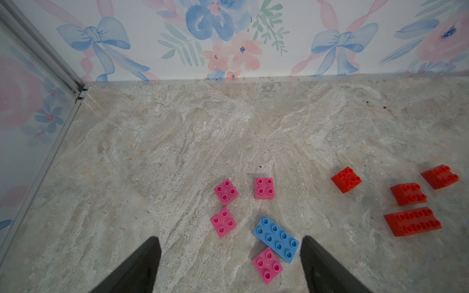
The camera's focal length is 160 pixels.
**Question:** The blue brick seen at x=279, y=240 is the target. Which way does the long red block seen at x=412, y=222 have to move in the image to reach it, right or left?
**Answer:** Left

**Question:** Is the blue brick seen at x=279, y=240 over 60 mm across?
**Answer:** Nope

